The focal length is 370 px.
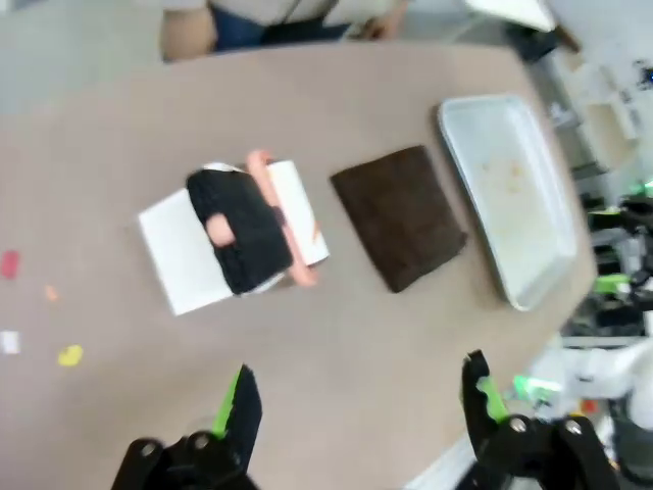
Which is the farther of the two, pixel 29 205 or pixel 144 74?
pixel 144 74

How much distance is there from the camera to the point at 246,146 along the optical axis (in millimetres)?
396

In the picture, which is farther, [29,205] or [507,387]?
[507,387]

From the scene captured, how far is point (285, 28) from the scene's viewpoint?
502 mm

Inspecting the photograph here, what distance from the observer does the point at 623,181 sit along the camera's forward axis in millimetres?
1547

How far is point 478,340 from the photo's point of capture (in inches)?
20.54

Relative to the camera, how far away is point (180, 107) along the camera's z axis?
0.365 m

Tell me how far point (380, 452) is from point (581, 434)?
1.327 feet

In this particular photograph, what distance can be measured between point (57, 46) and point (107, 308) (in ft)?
4.390

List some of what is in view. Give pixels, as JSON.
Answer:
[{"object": "roller", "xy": [268, 188]}]

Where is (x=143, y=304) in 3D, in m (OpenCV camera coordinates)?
(-0.175, 0.052, 0.321)

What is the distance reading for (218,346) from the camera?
13.77 inches

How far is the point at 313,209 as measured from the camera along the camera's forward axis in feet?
1.388

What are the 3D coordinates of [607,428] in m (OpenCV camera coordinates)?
(0.934, 0.590, 0.868)

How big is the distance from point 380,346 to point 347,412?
90 millimetres

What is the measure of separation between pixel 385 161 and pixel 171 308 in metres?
0.318

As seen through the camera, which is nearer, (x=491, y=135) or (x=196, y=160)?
(x=196, y=160)

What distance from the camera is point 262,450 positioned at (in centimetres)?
35.2
